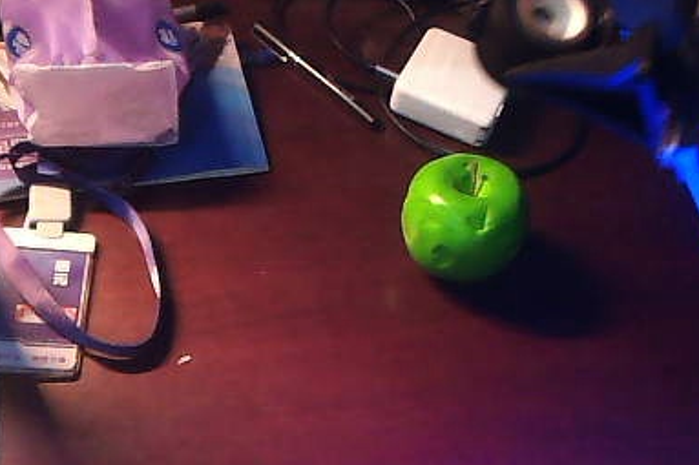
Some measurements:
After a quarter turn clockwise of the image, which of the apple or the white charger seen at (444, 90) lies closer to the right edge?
The white charger.

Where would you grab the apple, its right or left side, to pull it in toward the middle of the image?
Left.

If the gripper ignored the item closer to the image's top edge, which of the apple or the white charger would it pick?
The apple.

